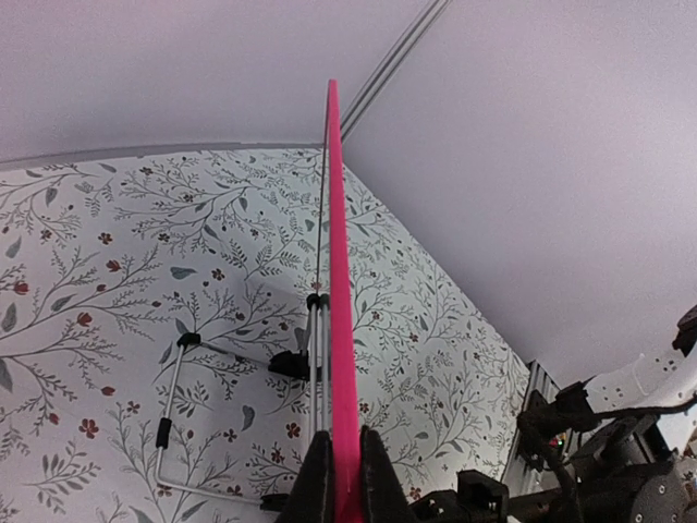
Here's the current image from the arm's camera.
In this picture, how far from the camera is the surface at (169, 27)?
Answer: 38.0 centimeters
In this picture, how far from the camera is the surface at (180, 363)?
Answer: 32.5 centimeters
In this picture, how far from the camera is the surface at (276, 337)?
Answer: 41.8 centimeters
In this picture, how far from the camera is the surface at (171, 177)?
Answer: 48.8 centimeters
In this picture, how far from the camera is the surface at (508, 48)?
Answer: 65.5 centimeters
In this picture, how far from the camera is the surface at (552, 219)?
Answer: 69.3 centimeters
